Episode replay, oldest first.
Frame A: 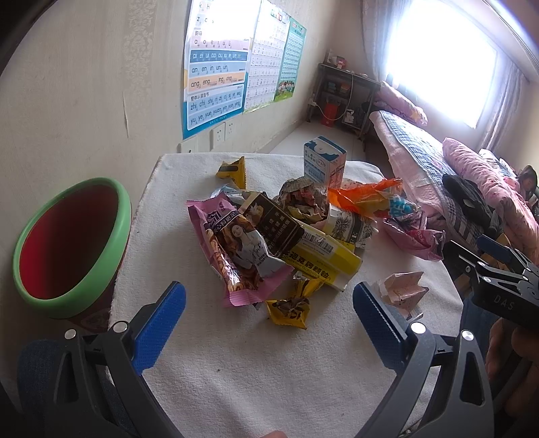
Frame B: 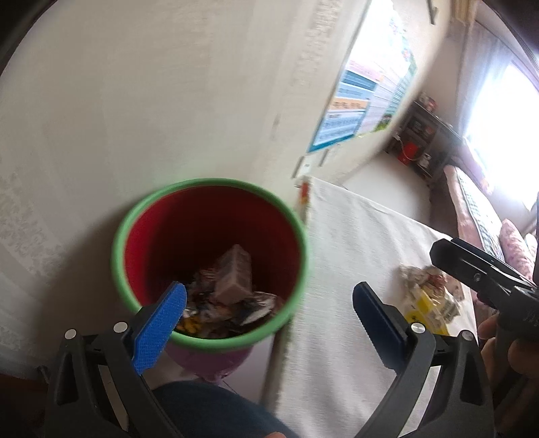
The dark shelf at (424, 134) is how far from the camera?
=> Approximately 168.9 centimeters.
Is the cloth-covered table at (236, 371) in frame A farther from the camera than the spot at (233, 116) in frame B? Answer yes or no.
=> No.
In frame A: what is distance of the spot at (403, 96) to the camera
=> Approximately 147.6 centimeters.
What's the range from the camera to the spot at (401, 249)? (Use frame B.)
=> Approximately 36.0 centimeters.
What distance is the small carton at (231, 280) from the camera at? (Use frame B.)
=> Approximately 31.4 centimeters.
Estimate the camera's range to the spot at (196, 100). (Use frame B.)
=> Approximately 22.2 centimeters.
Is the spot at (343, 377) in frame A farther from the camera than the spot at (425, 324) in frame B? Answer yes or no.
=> No.
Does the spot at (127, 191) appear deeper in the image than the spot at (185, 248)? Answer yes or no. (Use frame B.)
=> No.
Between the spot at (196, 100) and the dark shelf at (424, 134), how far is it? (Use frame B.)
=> Approximately 252.6 centimeters.
